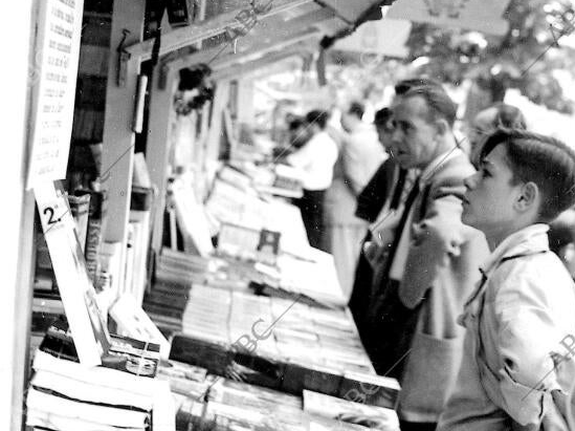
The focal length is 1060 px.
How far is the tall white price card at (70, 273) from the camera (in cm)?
170.5
